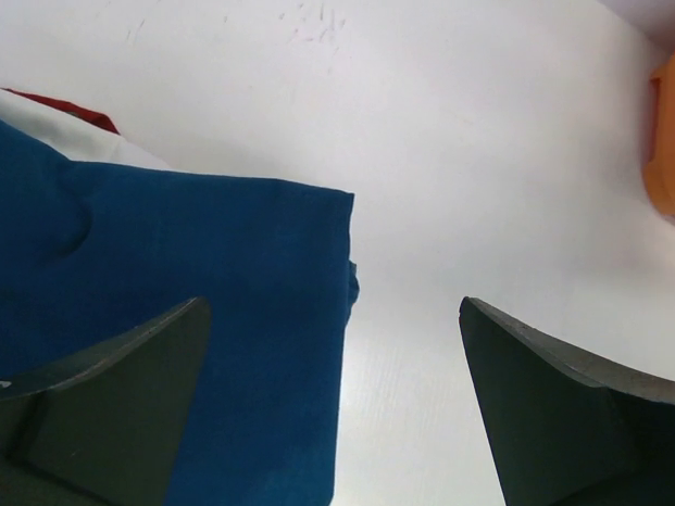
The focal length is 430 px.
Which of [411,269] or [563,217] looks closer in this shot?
[411,269]

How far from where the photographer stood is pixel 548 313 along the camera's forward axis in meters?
0.419

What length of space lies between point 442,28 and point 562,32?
0.175 meters

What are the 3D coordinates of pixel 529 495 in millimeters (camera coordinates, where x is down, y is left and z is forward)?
(55, -44, 95)

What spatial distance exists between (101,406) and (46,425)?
0.051 ft

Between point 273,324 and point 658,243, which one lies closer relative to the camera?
point 273,324

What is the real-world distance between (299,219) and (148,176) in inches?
3.05

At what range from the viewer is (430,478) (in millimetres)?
345

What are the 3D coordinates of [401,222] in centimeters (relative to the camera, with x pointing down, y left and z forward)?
(-2.6, -5.4, 37.0)

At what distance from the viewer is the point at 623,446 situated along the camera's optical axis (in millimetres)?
64

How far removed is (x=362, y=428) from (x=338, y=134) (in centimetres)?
23.9

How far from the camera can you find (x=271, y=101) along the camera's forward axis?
33.8 centimetres

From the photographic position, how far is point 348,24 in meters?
0.373

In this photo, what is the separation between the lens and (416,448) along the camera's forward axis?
34.4 centimetres

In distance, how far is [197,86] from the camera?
31.6 centimetres

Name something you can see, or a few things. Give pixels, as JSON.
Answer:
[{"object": "blue shirt", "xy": [171, 301]}]

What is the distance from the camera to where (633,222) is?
49.1 centimetres

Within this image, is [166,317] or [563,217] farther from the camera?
[563,217]
